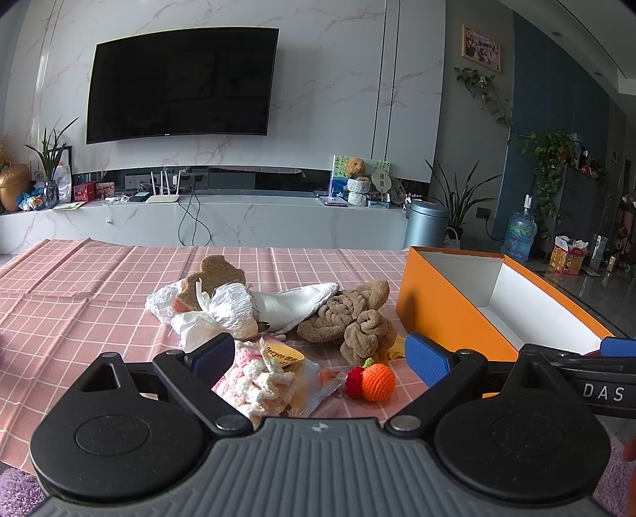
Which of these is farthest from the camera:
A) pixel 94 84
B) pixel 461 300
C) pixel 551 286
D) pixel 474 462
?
pixel 94 84

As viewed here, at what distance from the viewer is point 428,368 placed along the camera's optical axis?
0.350 feet

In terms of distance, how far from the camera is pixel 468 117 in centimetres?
180.5

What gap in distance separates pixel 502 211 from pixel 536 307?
87.61 inches

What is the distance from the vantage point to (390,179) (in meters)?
1.825

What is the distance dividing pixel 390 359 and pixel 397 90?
184.4cm

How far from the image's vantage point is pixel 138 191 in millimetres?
1565

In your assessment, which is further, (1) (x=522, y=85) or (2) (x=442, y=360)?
(1) (x=522, y=85)

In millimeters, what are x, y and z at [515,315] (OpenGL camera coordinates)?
(338, -88, -428)

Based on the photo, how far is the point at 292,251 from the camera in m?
0.674

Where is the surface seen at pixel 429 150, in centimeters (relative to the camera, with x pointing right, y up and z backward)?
(75.6, 79.3, -185.2)

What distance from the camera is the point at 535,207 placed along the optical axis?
2104mm

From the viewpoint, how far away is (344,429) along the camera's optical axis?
2.25 inches

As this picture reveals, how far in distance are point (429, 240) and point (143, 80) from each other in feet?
6.276

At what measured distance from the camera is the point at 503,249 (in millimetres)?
2197

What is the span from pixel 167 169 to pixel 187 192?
0.207 meters

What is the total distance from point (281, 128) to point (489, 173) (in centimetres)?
163.1

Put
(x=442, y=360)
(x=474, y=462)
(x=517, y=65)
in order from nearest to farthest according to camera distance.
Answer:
(x=474, y=462) < (x=442, y=360) < (x=517, y=65)

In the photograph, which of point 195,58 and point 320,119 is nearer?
point 195,58

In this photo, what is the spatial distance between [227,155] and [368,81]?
992 mm

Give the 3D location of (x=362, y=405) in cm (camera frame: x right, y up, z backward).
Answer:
(4.5, -14.8, -28.6)

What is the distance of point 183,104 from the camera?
1.364m

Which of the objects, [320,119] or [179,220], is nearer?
[179,220]
